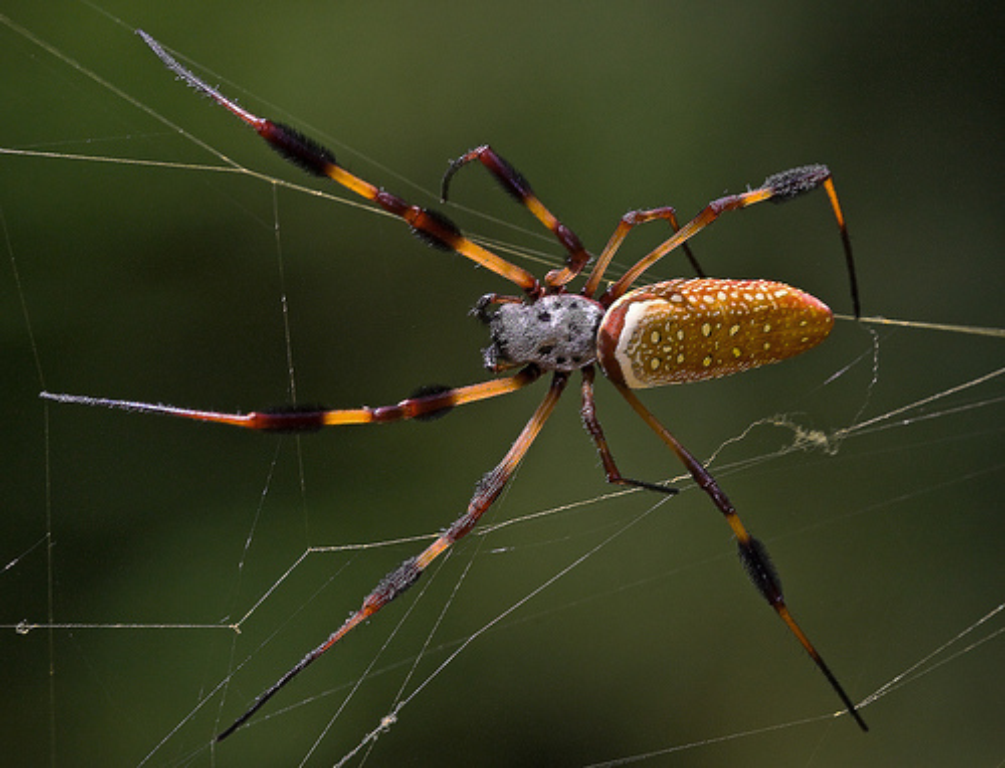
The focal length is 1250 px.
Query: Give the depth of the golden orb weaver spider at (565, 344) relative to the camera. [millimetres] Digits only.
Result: 112
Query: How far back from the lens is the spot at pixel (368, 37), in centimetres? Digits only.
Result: 12.4
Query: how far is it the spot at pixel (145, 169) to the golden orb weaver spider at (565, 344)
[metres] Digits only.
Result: 0.041
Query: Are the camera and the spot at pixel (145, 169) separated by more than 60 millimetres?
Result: yes
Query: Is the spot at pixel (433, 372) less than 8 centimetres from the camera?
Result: no
